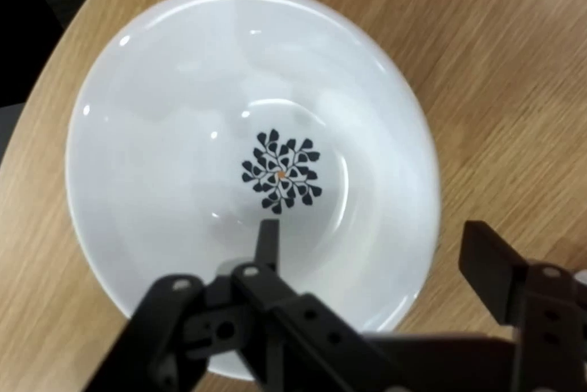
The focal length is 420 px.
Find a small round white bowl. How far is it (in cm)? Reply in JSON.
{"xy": [247, 118], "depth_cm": 19.9}
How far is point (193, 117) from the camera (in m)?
0.189
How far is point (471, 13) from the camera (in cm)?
17.4
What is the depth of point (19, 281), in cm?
27.4
